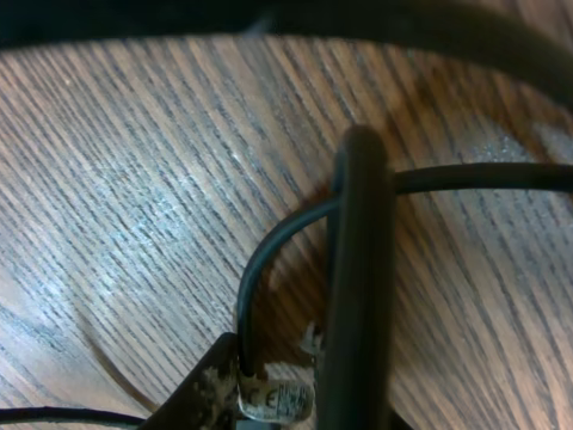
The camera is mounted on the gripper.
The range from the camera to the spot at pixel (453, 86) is 7.0 cm.
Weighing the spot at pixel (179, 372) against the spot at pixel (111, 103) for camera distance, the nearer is the spot at pixel (111, 103).
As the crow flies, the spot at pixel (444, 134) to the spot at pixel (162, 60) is 5.7 cm.
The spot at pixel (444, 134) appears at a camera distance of 7.3 cm.
